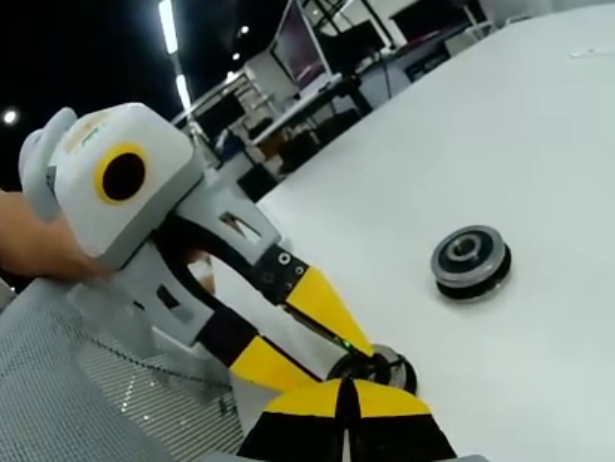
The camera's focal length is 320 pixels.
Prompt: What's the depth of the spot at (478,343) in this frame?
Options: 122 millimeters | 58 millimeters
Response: 122 millimeters

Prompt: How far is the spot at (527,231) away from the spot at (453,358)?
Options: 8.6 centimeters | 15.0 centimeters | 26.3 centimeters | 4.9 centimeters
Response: 8.6 centimeters

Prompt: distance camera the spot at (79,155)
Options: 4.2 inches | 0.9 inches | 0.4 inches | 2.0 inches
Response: 4.2 inches

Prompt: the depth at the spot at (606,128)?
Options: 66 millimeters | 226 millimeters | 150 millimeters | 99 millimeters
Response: 150 millimeters

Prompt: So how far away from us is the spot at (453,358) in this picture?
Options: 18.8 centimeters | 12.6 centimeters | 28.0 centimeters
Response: 12.6 centimeters

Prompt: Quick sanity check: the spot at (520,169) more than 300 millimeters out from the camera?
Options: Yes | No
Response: No

